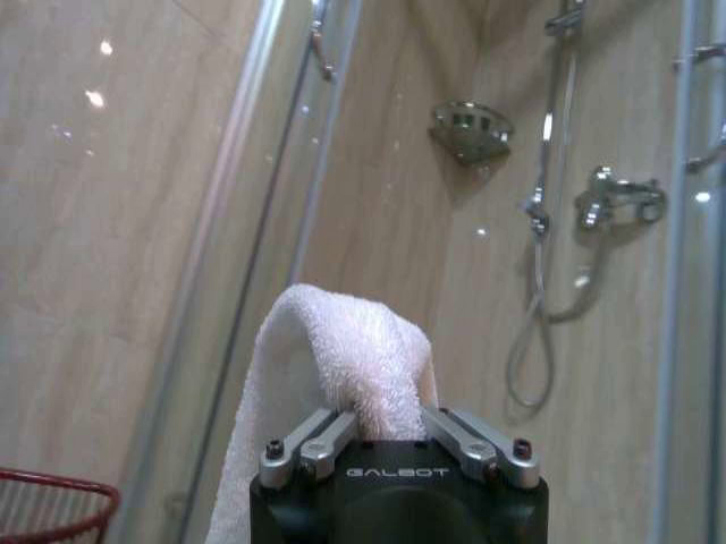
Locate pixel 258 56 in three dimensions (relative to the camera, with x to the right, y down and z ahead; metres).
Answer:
(-0.290, -0.437, 0.964)

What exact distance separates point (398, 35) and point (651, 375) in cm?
106.9

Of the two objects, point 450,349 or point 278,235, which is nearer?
point 278,235

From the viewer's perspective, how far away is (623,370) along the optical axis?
2.963ft

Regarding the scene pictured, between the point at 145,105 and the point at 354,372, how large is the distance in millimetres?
889

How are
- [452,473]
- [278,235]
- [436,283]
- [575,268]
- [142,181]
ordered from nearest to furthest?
[452,473] → [278,235] → [142,181] → [575,268] → [436,283]

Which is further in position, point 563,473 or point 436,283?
point 436,283

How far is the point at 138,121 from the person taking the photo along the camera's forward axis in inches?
32.46

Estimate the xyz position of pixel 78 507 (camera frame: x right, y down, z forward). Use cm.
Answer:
(-55.3, 32.7, 69.8)

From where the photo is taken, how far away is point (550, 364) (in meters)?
1.03

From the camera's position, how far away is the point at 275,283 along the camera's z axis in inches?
21.02

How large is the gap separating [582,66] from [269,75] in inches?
38.48

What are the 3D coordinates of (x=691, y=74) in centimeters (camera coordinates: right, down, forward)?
(47.1, -22.4, 54.1)

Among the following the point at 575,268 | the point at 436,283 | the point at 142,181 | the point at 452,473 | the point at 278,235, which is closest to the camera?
the point at 452,473

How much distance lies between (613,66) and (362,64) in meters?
0.76

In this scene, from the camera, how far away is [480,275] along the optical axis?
1.28m

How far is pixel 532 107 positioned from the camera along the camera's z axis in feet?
4.26

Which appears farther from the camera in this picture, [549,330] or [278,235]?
[549,330]

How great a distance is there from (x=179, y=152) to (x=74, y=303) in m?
0.33

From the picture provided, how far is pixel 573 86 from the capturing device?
3.899 feet

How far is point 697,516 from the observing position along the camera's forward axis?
42.8 centimetres

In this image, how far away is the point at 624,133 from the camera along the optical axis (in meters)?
1.04

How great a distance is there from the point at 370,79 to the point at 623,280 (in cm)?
86.1
